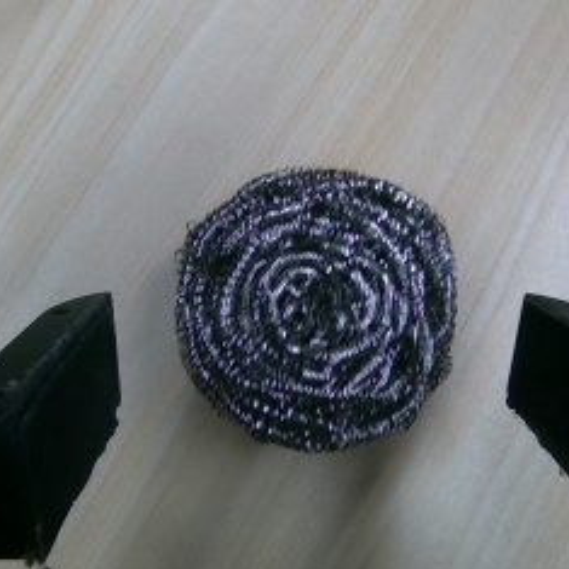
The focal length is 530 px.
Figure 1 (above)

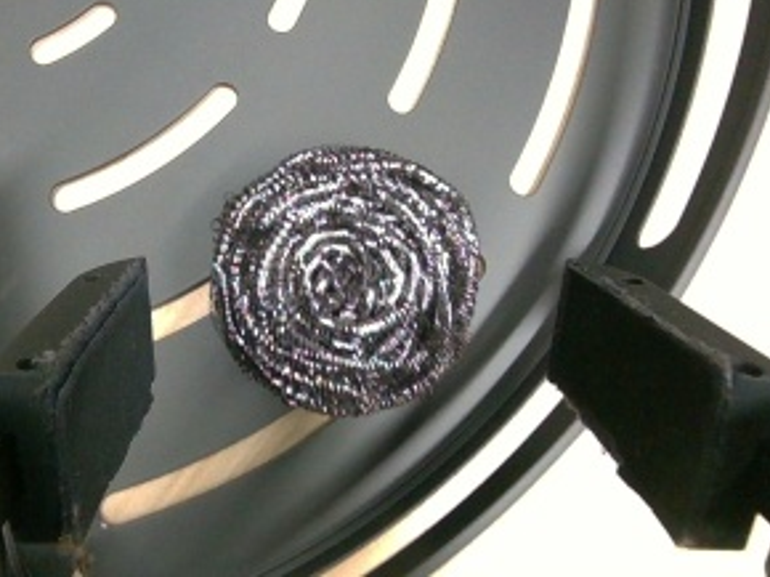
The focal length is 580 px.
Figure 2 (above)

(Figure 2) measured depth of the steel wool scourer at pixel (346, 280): 0.113 meters
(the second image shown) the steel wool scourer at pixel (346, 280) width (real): 0.054 meters
